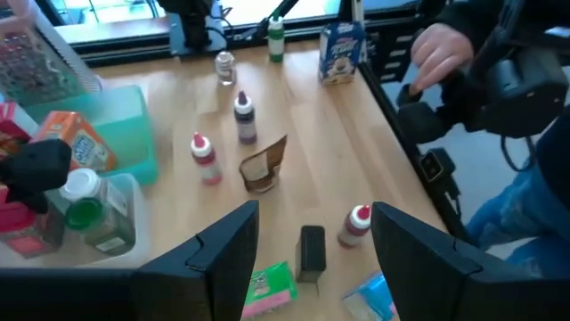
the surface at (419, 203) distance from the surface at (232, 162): 33 cm.
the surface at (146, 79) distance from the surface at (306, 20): 42 cm.
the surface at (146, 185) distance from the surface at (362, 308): 39 cm.
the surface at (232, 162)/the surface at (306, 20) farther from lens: The surface at (306, 20).
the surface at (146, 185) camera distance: 49 cm.
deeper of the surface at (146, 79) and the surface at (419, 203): The surface at (146, 79).
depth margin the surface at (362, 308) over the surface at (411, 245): 26 cm.
